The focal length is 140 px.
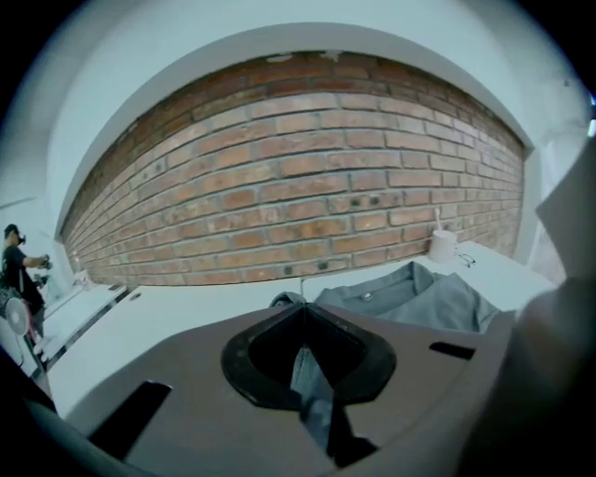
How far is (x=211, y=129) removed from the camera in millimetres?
300

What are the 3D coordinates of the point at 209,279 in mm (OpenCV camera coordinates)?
(-324, 148, 431)

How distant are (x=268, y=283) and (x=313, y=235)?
8.11 inches

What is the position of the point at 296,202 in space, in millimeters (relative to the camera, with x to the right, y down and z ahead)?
(-12, -93, 369)

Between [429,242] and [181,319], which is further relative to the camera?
[429,242]

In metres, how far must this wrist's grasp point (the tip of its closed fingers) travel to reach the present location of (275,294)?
0.292

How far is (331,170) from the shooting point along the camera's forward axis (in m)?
0.346

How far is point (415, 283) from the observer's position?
0.287 meters

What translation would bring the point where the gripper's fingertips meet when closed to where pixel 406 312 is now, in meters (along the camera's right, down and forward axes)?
(0.218, 0.108, 0.126)

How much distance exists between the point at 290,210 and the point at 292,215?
0.017m

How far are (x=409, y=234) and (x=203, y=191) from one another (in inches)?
26.08

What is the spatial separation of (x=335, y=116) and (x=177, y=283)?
0.789m

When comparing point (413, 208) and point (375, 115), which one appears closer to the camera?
point (375, 115)

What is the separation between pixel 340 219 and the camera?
384 millimetres

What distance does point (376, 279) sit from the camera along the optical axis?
36.0cm

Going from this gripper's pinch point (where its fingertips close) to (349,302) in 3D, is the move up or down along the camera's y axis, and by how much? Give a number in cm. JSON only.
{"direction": "down", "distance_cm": 10.1}

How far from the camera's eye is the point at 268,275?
429 millimetres

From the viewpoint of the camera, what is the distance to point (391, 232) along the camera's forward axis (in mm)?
398

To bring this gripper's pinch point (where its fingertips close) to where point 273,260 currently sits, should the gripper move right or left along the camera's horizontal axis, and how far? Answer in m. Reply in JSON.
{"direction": "left", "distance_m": 0.092}

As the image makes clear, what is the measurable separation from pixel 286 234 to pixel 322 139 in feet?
0.909

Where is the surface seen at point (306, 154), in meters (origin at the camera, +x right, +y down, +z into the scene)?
(0.015, -0.216, 0.333)

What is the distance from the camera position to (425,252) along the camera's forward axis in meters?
0.421

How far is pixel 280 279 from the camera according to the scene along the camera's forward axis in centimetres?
43.0

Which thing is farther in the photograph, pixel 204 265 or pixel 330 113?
pixel 204 265

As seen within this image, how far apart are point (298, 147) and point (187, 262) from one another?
0.516 meters
